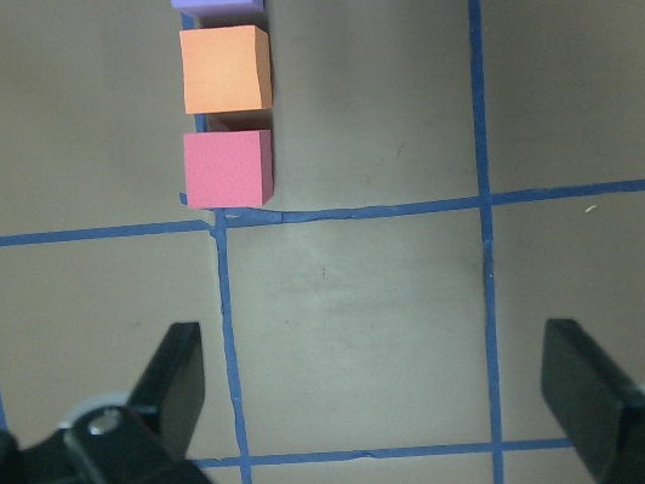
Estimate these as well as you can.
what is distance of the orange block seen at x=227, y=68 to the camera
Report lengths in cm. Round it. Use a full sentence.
The distance from the camera to the orange block seen at x=227, y=68 is 43 centimeters.
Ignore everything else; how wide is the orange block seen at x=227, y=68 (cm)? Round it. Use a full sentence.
The orange block seen at x=227, y=68 measures 7 centimeters across.
